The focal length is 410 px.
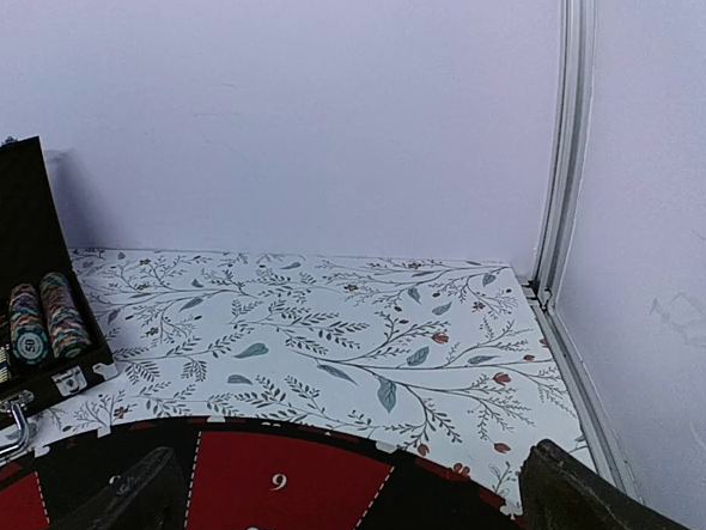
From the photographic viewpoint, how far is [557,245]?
0.460 metres

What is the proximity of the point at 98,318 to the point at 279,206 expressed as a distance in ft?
0.854

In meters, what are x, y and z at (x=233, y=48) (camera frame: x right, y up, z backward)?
(-0.140, 0.255, -0.421)

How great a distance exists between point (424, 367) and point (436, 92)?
0.295 meters

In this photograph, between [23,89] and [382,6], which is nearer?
[382,6]

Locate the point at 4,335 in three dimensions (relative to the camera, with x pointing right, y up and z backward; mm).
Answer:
(-379, -77, -326)

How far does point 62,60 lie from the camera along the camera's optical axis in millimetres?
435

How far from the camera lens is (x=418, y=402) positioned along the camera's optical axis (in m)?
0.299

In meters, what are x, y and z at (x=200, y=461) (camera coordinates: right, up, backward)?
(-0.104, -0.134, -0.244)

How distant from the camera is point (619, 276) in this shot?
32.4cm

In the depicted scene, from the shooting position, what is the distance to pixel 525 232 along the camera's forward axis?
48.3cm

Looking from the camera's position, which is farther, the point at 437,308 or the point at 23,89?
the point at 23,89

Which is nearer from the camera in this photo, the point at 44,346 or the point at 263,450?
the point at 263,450

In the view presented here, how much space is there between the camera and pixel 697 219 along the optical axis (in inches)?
8.29

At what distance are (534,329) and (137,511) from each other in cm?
38.3

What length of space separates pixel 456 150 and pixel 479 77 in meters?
0.090

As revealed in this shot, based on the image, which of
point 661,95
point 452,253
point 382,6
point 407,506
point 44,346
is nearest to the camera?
point 407,506

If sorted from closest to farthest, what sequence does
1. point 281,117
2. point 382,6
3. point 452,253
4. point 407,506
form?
point 407,506
point 382,6
point 281,117
point 452,253

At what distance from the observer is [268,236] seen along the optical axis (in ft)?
1.728

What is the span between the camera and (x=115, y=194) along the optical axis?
0.522 metres

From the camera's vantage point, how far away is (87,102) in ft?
1.515

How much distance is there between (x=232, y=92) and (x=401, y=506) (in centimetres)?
45.5

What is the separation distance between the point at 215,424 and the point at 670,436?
33.7cm
